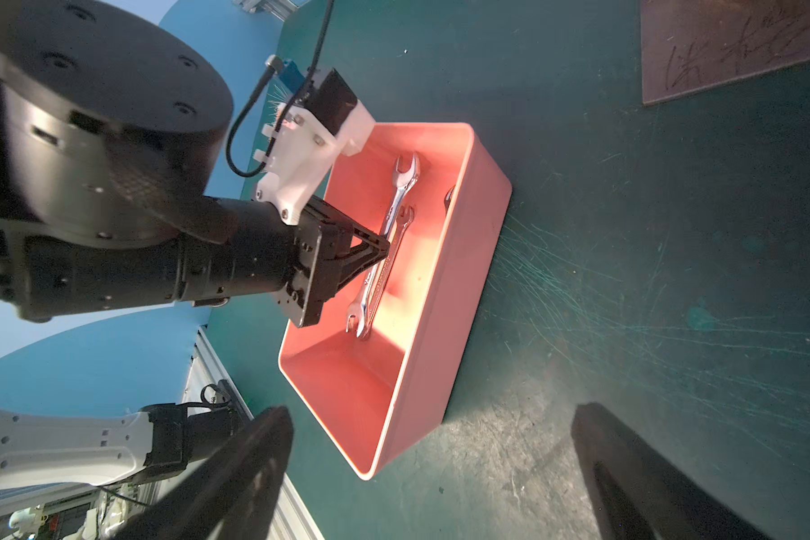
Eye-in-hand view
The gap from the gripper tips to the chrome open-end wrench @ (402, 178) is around 25.1cm.
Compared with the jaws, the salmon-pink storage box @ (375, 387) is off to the left.
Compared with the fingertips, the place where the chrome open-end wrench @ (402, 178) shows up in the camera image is higher.
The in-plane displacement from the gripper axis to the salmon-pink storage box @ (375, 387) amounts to 4.9cm left and 15.5cm down.
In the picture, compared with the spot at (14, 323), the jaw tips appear lower.
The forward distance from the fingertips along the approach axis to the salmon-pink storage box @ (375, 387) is 15.8cm.
